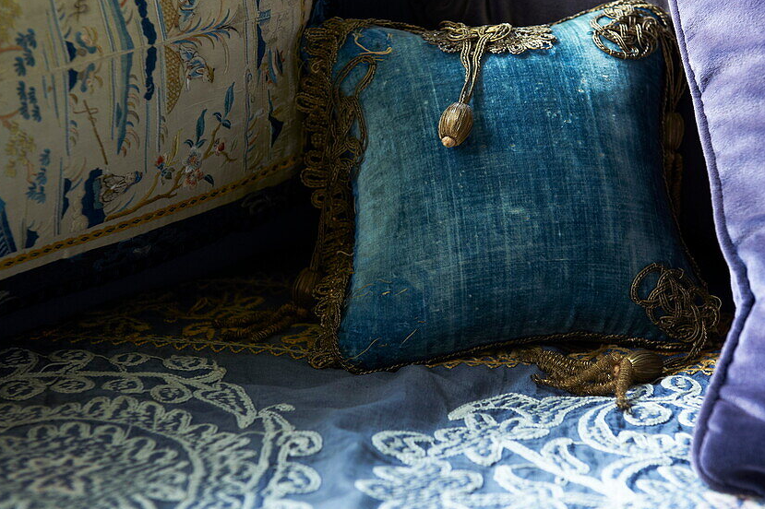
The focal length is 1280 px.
**Question:** What's the distance from my viewpoint to the dark blue cushion near <487, 192>? In centimeters, please. No need to be exact.
**Answer:** 91

**Question:** What's the depth of point <634, 195> in this frame? In centimeters, please. No need to be exact.
**Answer:** 93

**Question:** please estimate depth for point <577, 440>
In centimeters, please. No need to be exact.
**Answer:** 84

**Question:** Estimate depth: point <242, 41>. In centimeters, please. No need to be exact.
**Answer:** 96

**Question:** how far away is point <510, 314> from the camera in this shot
In centimeters, please. No need to be exact.
**Answer:** 91

**Question:** Compute the norm of the vector from point <577, 440> to the dark blue cushion near <487, 192>. In centimeters, please. No need to be exact.
**Answer:** 19

